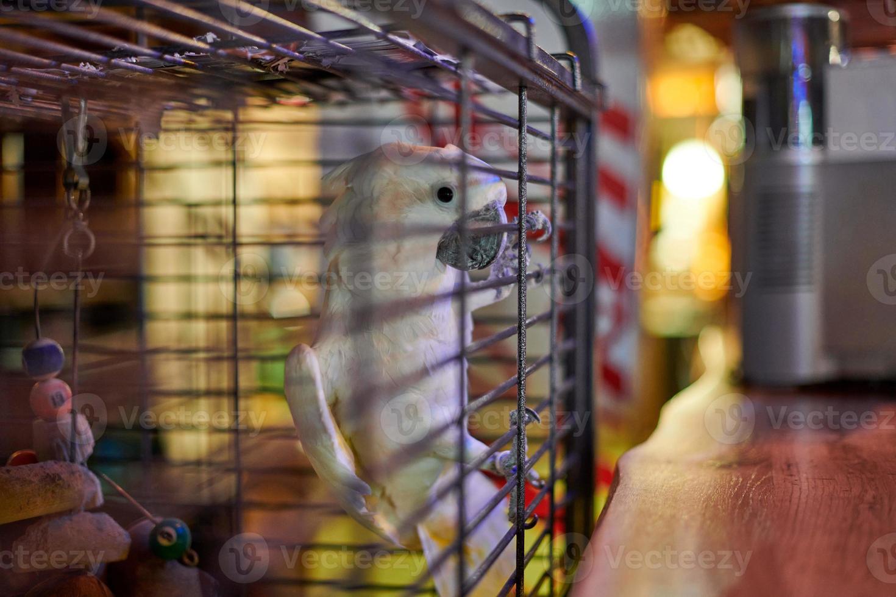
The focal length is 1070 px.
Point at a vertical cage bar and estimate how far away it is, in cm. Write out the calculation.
Location: (234, 330)
Opposite edges: (234, 112), (241, 588)
Size in the image = sqrt((241 - 234)^2 + (588 - 112)^2) = 476 px
True size: about 37.2 cm
Distance = focal length * true size / size in the image = 1070 * 37.2 / 476 = 83.6 cm
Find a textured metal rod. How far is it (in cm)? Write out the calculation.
Location: (520, 346)
Opposite edges: (520, 586), (523, 85)
Size in the image = sqrt((523 - 520)^2 + (586 - 85)^2) = 501 px
True size: about 30.6 cm
Distance = focal length * true size / size in the image = 1070 * 30.6 / 501 = 65.4 cm
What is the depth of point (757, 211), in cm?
101.3
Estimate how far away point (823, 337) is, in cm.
102.3
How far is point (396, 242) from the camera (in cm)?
73.1
